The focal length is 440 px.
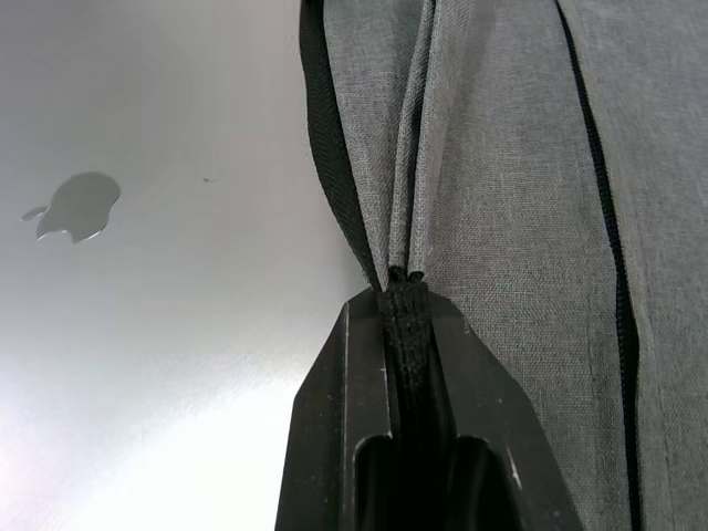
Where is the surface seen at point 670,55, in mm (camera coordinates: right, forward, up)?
(101, 136, 67)

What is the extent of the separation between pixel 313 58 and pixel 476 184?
0.180 feet

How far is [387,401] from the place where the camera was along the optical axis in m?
0.062

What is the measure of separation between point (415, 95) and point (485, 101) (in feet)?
0.094

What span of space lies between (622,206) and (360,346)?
0.273 feet

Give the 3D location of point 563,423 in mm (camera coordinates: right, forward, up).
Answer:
(45, 91, -34)

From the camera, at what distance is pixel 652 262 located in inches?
4.11

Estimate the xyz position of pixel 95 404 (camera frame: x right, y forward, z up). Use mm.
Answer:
(-67, 112, -36)

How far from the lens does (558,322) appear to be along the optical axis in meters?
0.097

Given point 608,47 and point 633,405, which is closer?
point 633,405

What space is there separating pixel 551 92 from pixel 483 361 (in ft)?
0.311

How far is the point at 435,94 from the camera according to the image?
106mm

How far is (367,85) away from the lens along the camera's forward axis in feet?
0.354

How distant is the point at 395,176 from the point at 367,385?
50 mm

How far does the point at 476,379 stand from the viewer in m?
0.066

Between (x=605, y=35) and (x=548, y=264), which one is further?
(x=605, y=35)

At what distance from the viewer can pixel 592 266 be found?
4.01 inches

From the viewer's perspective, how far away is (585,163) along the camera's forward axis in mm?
115

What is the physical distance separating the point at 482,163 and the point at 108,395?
0.115 m

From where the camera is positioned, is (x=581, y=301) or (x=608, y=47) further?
(x=608, y=47)

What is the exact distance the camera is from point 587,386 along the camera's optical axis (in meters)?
0.092
